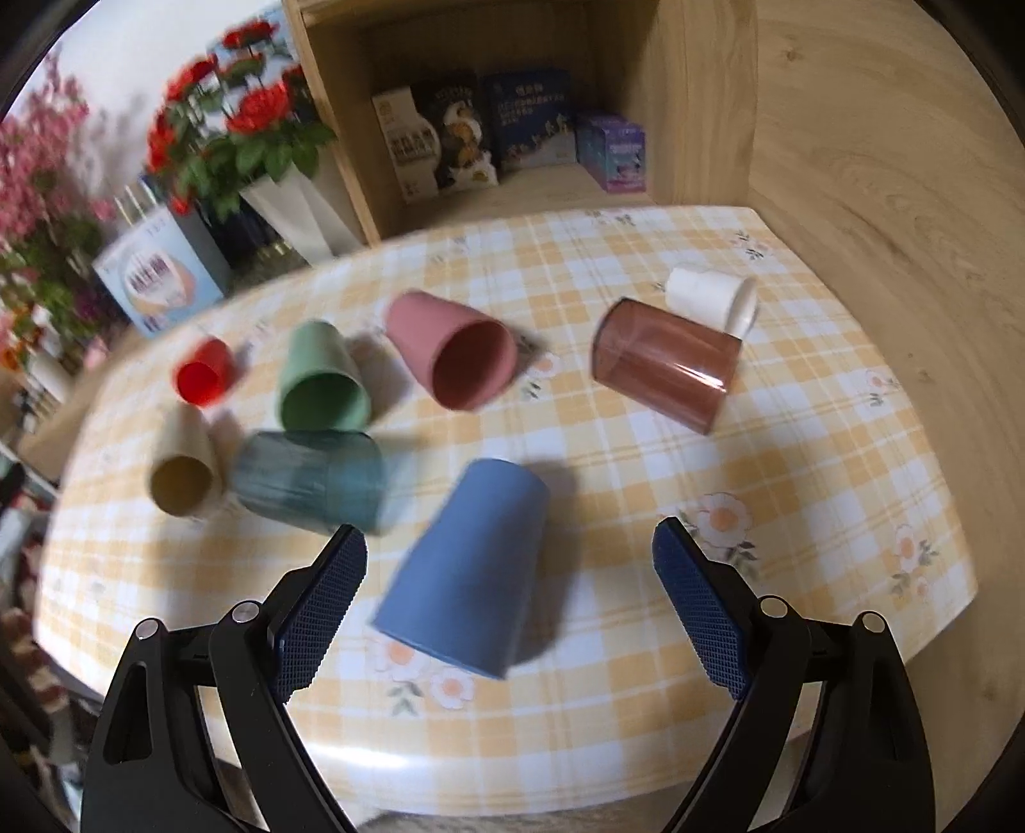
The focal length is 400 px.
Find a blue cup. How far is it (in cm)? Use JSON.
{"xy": [457, 603], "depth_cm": 15.4}
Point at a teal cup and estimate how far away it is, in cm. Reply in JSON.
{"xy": [321, 395], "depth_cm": 31.1}
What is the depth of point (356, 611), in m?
0.218
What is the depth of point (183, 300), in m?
0.551
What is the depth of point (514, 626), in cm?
16.6
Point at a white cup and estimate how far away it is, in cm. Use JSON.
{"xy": [713, 299], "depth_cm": 26.3}
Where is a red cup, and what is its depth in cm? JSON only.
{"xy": [204, 377], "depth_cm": 36.1}
